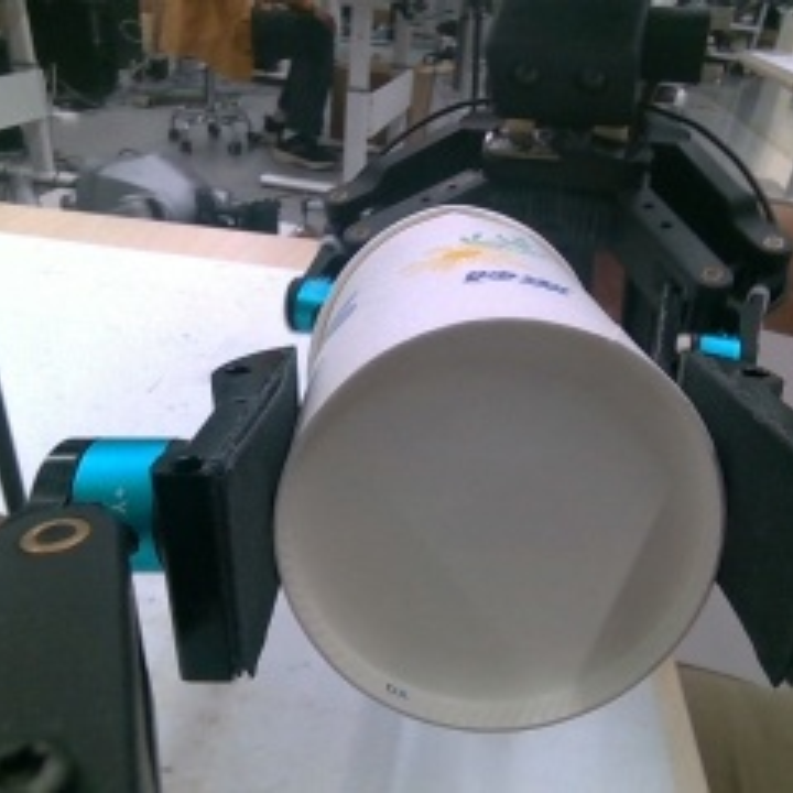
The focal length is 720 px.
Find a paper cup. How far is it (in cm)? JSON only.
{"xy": [503, 503], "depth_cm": 8.8}
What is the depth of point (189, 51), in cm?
284.5
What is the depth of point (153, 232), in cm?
59.7
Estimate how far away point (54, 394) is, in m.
0.364
